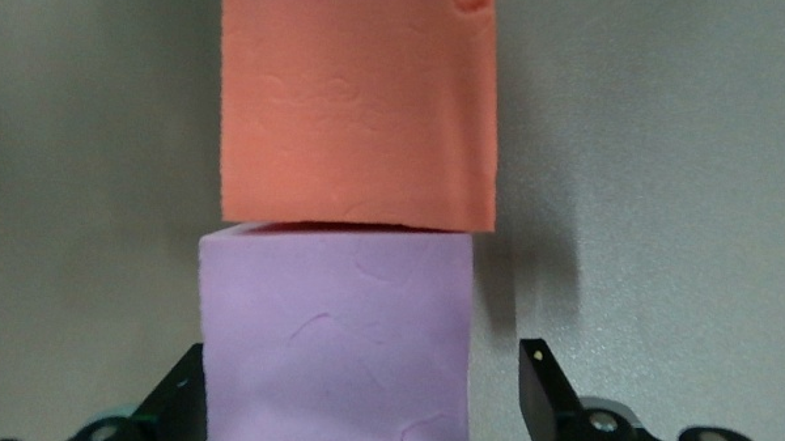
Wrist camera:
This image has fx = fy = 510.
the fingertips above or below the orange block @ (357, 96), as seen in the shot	below
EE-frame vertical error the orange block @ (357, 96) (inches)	3 up
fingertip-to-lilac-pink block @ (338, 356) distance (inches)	2
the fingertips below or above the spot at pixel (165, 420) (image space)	above
